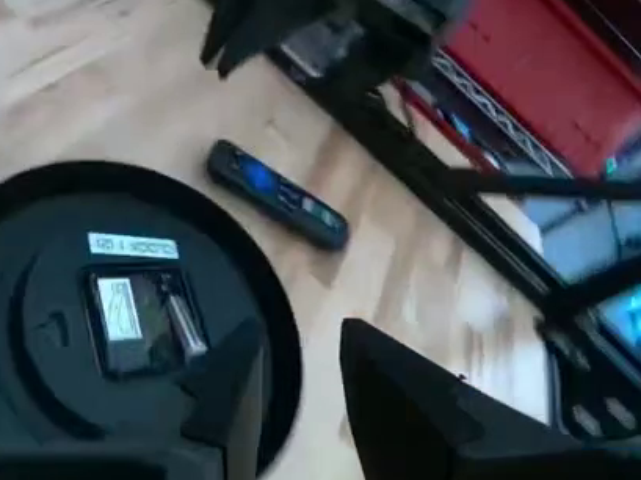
Which direction and how far sideways to align the fingertips with the black remote located at (235,168)? No need to be exact. Use a full sentence.
The left/right displacement of the black remote located at (235,168) relative to the tool tip is 3 centimetres left.

Along the tool's pointing axis, how far past the tip is the black remote located at (235,168)? No need to be exact. Use a full sentence.
The gripper's remaining advance to be level with the black remote located at (235,168) is 31 centimetres.

